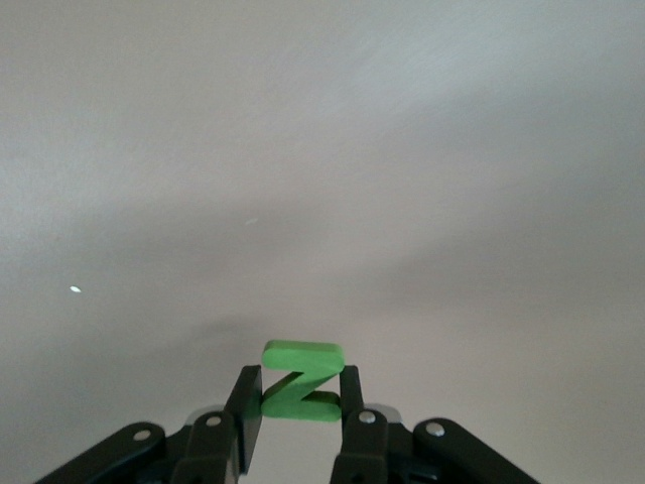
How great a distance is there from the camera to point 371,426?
0.366 ft

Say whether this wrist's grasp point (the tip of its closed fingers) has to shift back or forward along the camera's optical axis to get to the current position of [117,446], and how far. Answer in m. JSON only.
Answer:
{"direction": "back", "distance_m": 0.061}

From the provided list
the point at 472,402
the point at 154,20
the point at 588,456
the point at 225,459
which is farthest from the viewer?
the point at 588,456

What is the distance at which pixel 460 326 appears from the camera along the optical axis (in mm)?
261

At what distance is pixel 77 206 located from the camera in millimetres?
219

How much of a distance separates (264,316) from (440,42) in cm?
19.2

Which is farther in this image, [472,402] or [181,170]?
[472,402]

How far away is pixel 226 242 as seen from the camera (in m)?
0.232

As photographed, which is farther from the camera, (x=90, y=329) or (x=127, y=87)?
(x=90, y=329)

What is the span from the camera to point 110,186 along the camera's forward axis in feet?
0.717

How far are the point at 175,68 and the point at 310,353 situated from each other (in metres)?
0.168

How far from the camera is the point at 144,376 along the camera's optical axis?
24.7 cm

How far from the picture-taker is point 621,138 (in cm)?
24.2

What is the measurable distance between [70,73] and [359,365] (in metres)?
0.239

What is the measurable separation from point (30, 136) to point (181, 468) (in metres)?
0.206

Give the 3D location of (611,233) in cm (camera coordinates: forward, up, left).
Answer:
(25.6, 0.7, -19.0)

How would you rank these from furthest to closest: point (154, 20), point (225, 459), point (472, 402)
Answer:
point (472, 402), point (154, 20), point (225, 459)

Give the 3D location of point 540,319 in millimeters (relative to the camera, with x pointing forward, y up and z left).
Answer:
(266, -52, -148)

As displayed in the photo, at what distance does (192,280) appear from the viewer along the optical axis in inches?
9.28

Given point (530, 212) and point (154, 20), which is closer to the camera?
point (154, 20)

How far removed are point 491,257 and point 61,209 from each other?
26.0cm

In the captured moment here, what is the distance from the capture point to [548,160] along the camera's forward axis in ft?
0.790

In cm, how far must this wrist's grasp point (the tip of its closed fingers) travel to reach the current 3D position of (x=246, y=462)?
4.2

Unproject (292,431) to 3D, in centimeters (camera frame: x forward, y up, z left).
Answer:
(26.7, -12.9, 2.2)

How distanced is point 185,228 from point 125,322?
7.1cm

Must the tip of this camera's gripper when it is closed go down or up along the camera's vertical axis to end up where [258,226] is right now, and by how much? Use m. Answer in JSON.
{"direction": "up", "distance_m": 0.070}

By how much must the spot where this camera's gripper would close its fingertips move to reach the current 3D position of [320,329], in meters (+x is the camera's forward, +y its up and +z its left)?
(0.087, 0.005, -0.008)
